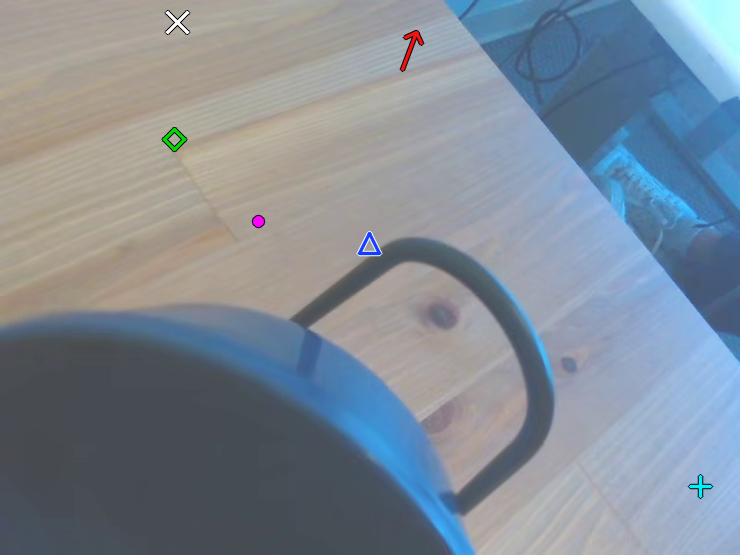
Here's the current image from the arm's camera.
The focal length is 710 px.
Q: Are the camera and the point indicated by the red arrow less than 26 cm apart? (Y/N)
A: N
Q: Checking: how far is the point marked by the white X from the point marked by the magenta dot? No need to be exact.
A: 10 cm
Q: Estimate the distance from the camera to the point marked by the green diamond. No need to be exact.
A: 28 cm
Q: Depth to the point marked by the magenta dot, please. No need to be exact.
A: 28 cm
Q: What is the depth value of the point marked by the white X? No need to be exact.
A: 31 cm
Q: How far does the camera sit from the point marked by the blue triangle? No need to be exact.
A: 29 cm
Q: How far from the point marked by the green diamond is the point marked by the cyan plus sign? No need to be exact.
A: 26 cm
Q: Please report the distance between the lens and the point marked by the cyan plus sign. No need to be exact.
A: 30 cm
